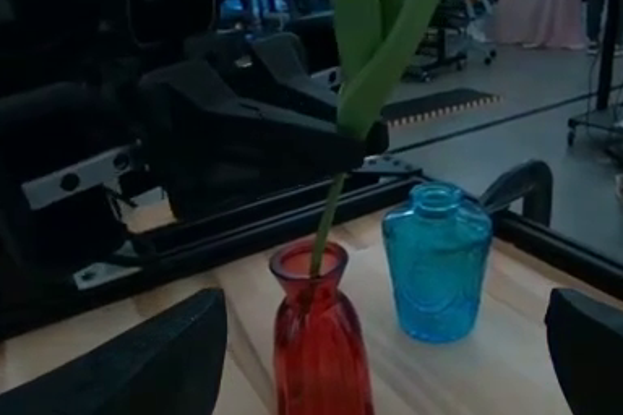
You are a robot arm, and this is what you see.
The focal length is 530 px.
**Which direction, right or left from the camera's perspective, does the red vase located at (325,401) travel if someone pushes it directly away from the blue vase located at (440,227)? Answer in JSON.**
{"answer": "left"}

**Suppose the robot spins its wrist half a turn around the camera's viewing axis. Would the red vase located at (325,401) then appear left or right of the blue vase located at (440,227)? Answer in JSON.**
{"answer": "right"}

